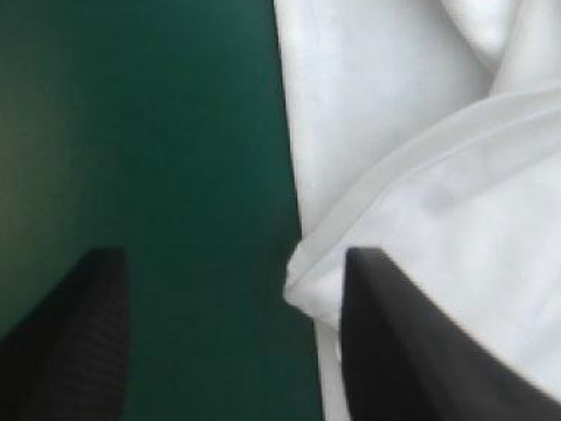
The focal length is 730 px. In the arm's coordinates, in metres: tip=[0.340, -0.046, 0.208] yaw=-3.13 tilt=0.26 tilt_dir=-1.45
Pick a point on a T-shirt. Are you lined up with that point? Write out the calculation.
T-shirt: at (504, 86)
Going straight down, the gripper lands at: (248, 162)
Offset right in the image ≈ 0.080 m
Offset up in the image ≈ 0.025 m
Image right, in the arm's axes = (cos(yaw), sin(yaw)) = (cos(-3.13), sin(-3.13)) = (-1.000, -0.012)
Image up, in the arm's axes = (-sin(yaw), cos(yaw)) = (0.012, -1.000)
Move = offset right × image right + offset up × image up = 0.080 × (-1.000, -0.012) + 0.025 × (0.012, -1.000) = (-0.080, -0.026) m
Target = tip + move = (0.340, -0.046) + (-0.080, -0.026) = (0.260, -0.072) m
Distance to move = √((-0.080)² + (-0.026)²) = 0.084 m
Lined up (within 0.02 m)? 0.084 ≥ 0.02, so no
